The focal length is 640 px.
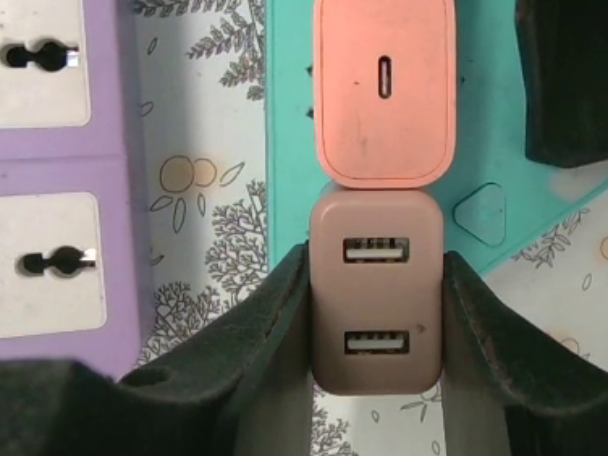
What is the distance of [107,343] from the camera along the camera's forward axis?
16.6cm

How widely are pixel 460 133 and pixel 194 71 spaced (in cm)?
8.0

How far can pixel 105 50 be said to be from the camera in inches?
6.16

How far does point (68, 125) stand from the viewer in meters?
0.16

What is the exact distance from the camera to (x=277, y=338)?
9.3 cm

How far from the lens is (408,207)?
0.12 meters

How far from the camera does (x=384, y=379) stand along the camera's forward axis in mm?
124

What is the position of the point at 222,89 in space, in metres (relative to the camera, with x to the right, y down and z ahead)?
(-0.024, -0.041, 0.190)

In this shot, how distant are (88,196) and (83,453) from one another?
13.0 cm

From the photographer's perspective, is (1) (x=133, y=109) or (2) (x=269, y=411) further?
(1) (x=133, y=109)

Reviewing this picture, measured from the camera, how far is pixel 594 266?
212 millimetres

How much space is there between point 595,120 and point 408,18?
48 millimetres

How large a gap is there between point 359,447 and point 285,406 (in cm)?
13.5

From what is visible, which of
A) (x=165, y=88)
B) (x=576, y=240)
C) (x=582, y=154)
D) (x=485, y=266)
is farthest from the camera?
(x=576, y=240)

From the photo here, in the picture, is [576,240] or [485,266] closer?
[485,266]

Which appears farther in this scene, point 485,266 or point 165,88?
point 165,88

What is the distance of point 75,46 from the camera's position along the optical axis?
0.513 ft

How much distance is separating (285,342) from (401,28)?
63mm

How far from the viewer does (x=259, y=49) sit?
190 millimetres

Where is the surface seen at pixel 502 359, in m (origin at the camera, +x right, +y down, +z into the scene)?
(0.026, 0.017, 0.082)

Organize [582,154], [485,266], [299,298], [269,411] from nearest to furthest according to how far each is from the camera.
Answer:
[269,411], [299,298], [582,154], [485,266]

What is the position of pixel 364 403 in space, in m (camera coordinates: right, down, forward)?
(0.020, 0.056, 0.208)

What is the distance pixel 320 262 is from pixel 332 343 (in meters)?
0.02
